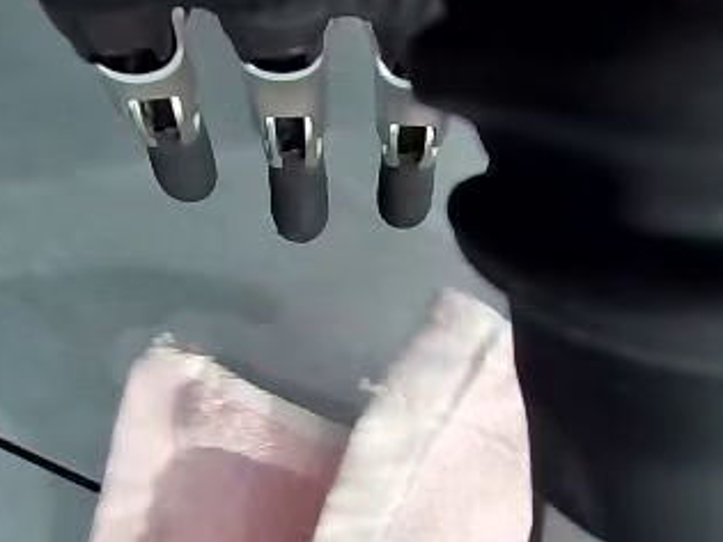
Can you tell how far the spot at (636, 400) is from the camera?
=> 5.9cm
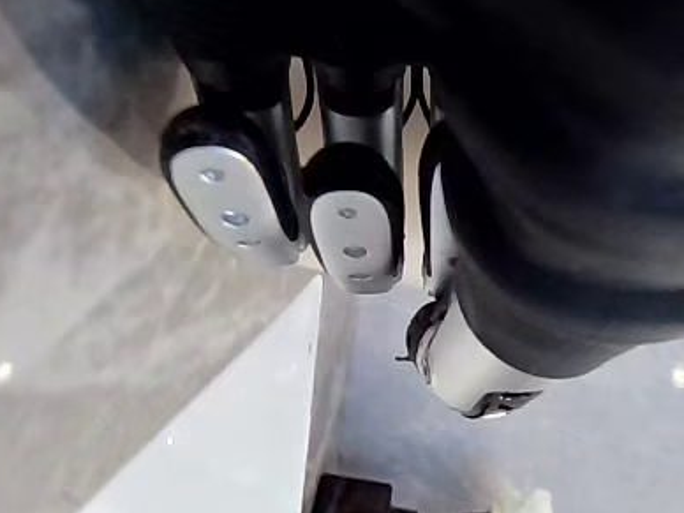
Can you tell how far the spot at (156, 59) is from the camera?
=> 10.6cm
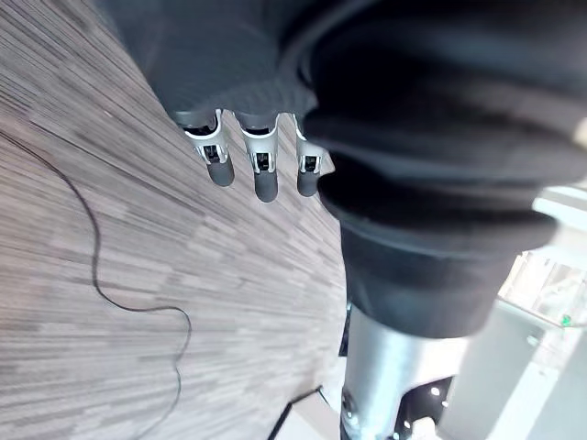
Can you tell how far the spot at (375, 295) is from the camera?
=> 8.1cm
